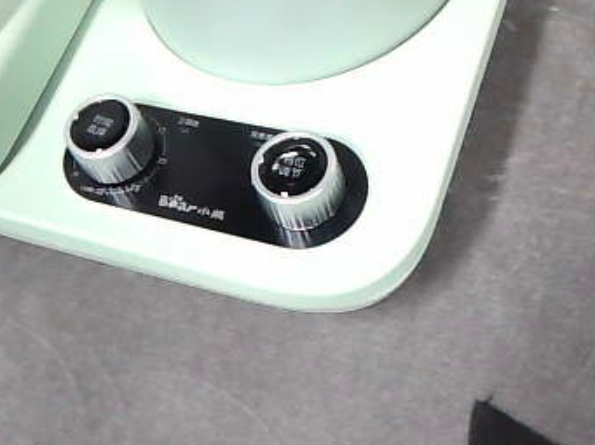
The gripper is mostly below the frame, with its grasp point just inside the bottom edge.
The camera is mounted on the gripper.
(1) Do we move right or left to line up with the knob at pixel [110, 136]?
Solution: left
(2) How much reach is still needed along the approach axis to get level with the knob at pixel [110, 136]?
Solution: 21.5 cm
